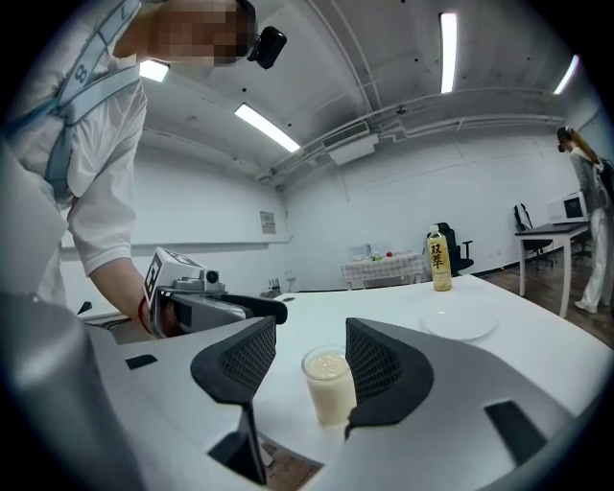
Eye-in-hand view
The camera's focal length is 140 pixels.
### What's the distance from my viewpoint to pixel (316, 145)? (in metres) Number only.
2.7

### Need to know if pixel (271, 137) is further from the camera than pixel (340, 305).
Yep

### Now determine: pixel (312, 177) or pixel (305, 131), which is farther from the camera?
pixel (312, 177)

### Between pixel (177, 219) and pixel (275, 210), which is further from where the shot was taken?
pixel (275, 210)

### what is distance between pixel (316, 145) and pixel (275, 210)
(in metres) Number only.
1.9

